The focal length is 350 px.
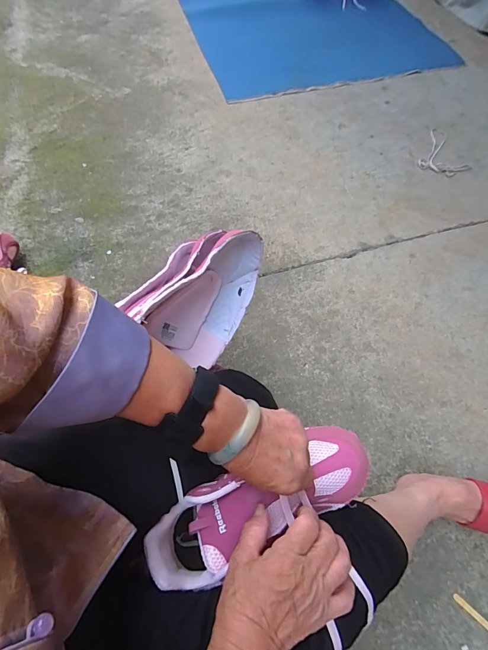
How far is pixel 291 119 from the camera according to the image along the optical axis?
127.9 centimetres

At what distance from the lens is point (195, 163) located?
115.5 centimetres

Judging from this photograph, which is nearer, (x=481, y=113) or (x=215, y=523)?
(x=215, y=523)

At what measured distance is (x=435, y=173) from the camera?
1.16m

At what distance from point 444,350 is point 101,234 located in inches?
38.04

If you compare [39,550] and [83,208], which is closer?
[39,550]

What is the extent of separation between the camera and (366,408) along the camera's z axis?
0.78 m

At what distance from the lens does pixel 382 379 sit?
81.3 cm

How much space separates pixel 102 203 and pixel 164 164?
9.71 inches

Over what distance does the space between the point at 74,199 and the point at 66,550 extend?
103.6 centimetres

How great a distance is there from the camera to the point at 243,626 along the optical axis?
10.40 inches

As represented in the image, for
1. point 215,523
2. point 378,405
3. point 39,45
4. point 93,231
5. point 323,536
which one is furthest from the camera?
point 39,45

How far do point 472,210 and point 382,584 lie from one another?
1.06 metres

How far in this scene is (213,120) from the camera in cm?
126.3

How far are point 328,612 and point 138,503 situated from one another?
205 millimetres

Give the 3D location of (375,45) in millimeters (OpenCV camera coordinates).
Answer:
(611, -1297, 1632)

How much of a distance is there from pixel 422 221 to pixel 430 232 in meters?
0.04

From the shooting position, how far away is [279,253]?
0.99 meters

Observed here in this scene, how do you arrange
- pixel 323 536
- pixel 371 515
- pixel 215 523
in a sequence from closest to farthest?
pixel 323 536 < pixel 215 523 < pixel 371 515

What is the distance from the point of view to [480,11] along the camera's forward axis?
1653 mm

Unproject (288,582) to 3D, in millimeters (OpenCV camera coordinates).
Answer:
(34, 200, 272)

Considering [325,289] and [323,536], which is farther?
[325,289]

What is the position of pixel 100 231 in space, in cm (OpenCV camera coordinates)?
(-41.5, -26.9, 101.6)
